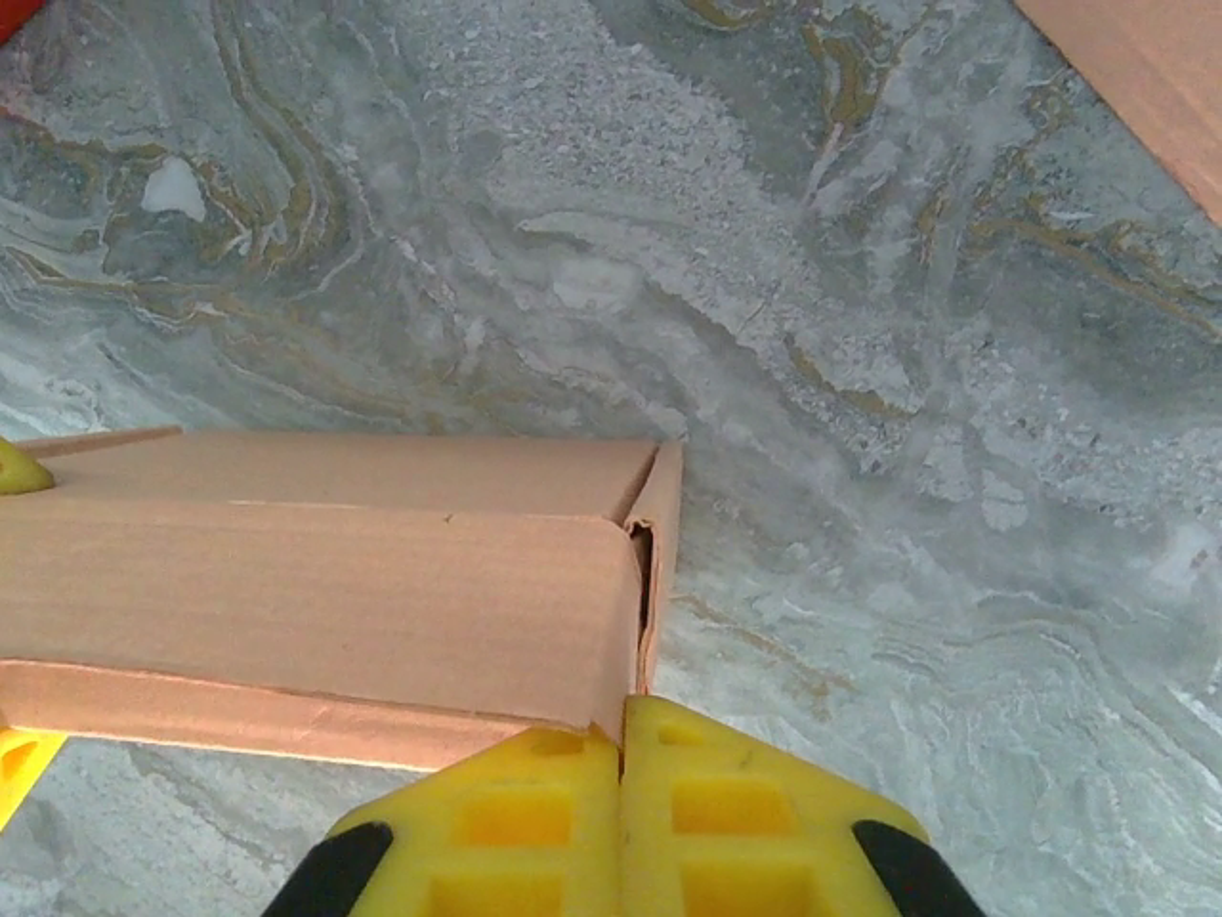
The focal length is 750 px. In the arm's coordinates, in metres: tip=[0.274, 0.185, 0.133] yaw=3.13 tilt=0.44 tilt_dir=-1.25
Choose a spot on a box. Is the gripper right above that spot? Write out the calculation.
Box: pixel (340, 597)
Spot straight below the gripper: (683, 575)
Error right in the image ≈ -0.035 m
Error up in the image ≈ 0.019 m (measured in the arm's xy plane; from this camera angle, the point appears below the landing spot)
Image right, in the arm's axes = (cos(yaw), sin(yaw)) = (cos(3.13), sin(3.13)) = (-1.000, 0.012)
Image up, in the arm's axes = (-sin(yaw), cos(yaw)) = (-0.012, -1.000)
Move = error right × image right + error up × image up = -0.035 × (-1.000, 0.012) + 0.019 × (-0.012, -1.000) = (0.035, -0.019) m
Target = tip + move = (0.274, 0.185) + (0.035, -0.019) = (0.309, 0.166) m
Length of the move = √(0.035² + (-0.019)²) = 0.040 m
Lined up (within 0.02 m)? 0.040 ≥ 0.02, so no
